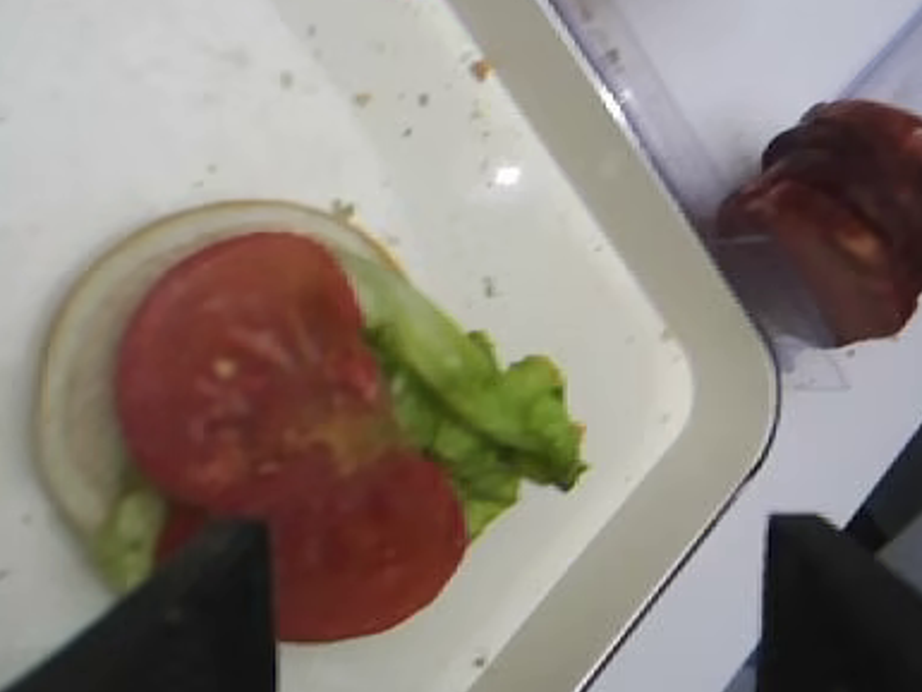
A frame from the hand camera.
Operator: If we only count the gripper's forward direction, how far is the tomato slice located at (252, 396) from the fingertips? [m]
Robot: 0.106 m
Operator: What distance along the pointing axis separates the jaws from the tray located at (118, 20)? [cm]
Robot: 15.3 cm
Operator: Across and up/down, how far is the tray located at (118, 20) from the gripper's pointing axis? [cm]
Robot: left by 8.2 cm and up by 4.1 cm
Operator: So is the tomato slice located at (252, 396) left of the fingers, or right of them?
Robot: left
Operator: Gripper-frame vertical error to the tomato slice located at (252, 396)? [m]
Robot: down by 0.025 m
